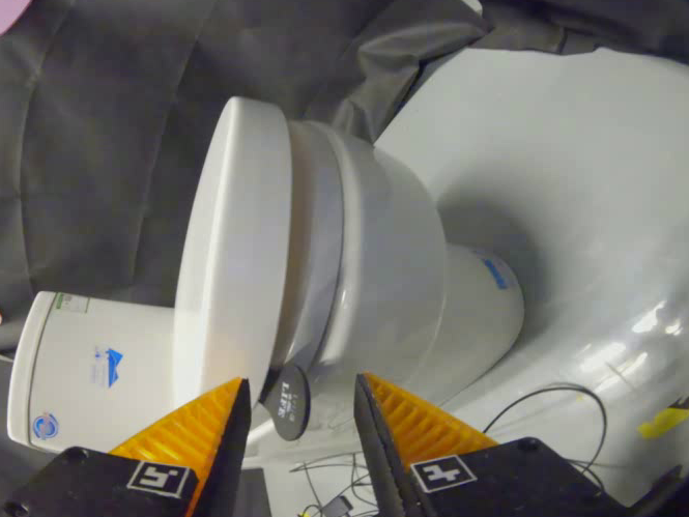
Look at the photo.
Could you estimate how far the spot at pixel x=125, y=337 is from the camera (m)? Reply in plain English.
The camera is separated from the spot at pixel x=125, y=337 by 0.485 metres.
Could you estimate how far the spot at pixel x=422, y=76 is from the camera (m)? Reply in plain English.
The camera is separated from the spot at pixel x=422, y=76 by 0.788 metres.
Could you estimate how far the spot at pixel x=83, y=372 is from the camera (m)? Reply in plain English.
The camera is separated from the spot at pixel x=83, y=372 by 0.384 metres.
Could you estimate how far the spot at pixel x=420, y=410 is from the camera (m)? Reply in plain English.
The camera is separated from the spot at pixel x=420, y=410 by 0.117 metres.
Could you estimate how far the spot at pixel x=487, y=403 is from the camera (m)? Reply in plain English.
The camera is separated from the spot at pixel x=487, y=403 by 0.459 metres.
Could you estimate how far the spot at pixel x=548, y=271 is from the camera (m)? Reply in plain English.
The camera is separated from the spot at pixel x=548, y=271 by 0.430 metres.
